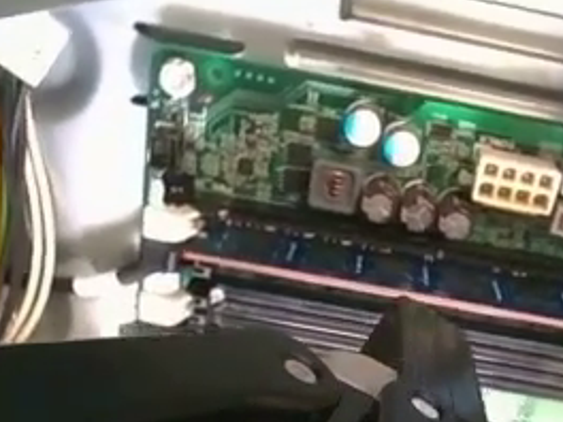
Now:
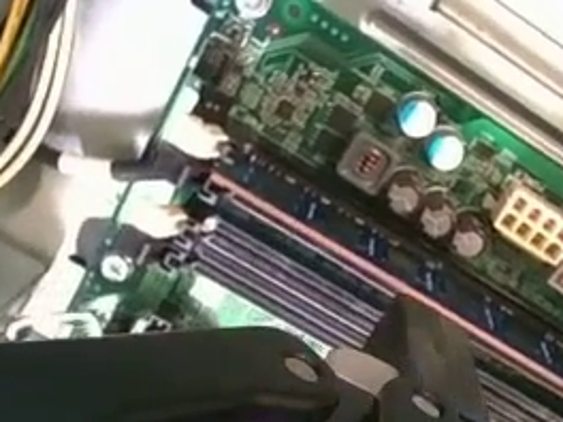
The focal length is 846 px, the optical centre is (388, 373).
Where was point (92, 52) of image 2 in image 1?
[71, 179]
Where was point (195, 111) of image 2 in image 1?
[165, 200]
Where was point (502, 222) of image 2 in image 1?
[480, 193]
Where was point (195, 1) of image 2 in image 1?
[134, 100]
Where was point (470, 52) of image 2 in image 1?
[397, 43]
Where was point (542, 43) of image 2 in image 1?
[463, 6]
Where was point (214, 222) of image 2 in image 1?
[220, 292]
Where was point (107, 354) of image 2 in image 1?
on the gripper
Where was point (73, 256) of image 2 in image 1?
hidden
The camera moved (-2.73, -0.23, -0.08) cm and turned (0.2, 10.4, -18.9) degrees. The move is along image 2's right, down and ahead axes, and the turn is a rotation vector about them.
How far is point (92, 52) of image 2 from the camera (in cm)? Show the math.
In image 1: (71, 179)
Lens distortion: small
Corrected for the turn = (71, 179) rotated by (-0.2, -10.4, 18.9) degrees = (-26, 40)
Disparity in x = -26 - 92 = -118 px
Pixels from centre = -26 - 388 = -414 px
Depth = (focal length * move right - pixels from centre * move ahead) / disparity = (846 * (-2.73) - (-414) * (-0.08)) / (-118) = (-2309.58 - 33.12) / (-118) = -2342.7 / (-118) = 19.9 cm
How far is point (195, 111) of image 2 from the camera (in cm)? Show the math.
In image 1: (165, 200)
Lens distortion: small
Corrected for the turn = (165, 200) rotated by (-0.2, -10.4, 18.9) degrees = (68, 100)
Disparity in x = 68 - 195 = -127 px
Pixels from centre = 68 - 388 = -320 px
Depth = (focal length * move right - pixels from centre * move ahead) / disparity = (846 * (-2.73) - (-320) * (-0.08)) / (-127) = (-2309.58 - 25.6) / (-127) = -2335.18 / (-127) = 18.4 cm
